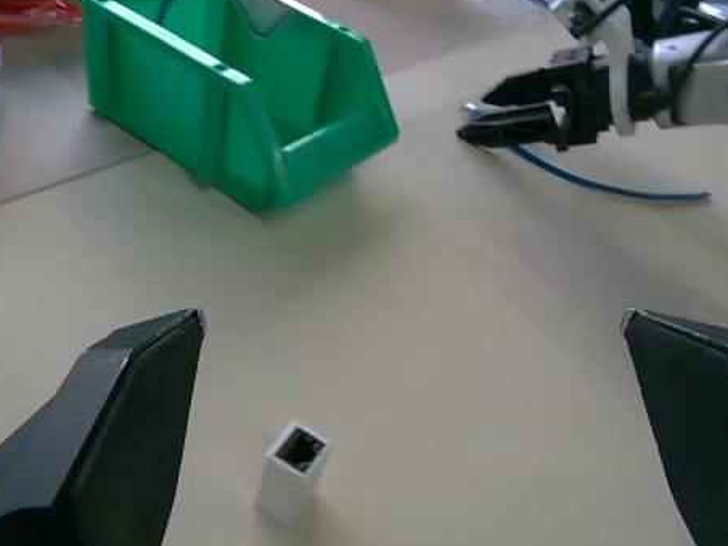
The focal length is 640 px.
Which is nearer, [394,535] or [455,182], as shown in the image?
[394,535]

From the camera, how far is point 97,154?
14.40 inches

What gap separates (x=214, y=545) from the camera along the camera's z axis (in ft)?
0.711

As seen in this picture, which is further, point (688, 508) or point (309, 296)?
point (309, 296)

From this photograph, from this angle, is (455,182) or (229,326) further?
(455,182)

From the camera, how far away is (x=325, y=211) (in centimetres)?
38.6

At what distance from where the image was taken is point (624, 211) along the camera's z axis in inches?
18.38

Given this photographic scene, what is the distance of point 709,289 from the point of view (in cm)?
41.8

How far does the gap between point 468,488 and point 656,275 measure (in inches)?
9.24

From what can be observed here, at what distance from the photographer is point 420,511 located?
0.246m

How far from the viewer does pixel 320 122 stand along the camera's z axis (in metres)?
0.411

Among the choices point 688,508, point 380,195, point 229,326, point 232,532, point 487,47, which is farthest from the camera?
point 487,47

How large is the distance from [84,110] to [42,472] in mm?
384

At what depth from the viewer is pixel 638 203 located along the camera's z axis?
482mm

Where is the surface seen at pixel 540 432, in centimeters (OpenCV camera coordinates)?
(8.2, 7.4, 29.0)

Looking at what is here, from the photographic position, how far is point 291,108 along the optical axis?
0.416m

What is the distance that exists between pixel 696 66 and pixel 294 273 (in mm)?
292

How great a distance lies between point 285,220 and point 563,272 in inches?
6.81

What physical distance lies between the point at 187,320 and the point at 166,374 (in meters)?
0.011

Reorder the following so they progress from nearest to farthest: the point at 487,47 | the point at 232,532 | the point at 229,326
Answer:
the point at 232,532, the point at 229,326, the point at 487,47

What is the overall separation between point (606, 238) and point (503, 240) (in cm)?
8.4

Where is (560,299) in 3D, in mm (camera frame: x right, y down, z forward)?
(115, 16, 371)

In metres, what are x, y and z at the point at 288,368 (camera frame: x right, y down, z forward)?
(-0.034, 0.043, 0.283)
